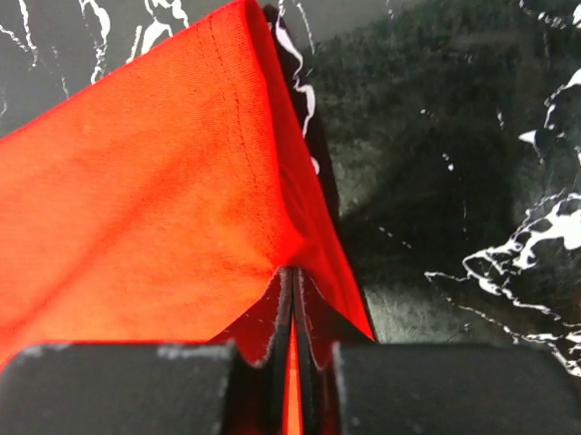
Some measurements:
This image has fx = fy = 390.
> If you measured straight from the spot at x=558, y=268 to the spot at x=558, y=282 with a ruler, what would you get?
Approx. 5 mm.
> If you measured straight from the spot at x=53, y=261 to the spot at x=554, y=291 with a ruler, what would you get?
Approx. 219 mm.
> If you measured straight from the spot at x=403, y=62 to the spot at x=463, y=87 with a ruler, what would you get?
Approx. 19 mm.
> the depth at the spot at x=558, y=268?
Approx. 117 mm.
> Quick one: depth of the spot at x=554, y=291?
Approx. 120 mm.
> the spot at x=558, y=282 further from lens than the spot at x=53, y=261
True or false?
False.
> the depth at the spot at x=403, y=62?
Approx. 117 mm.
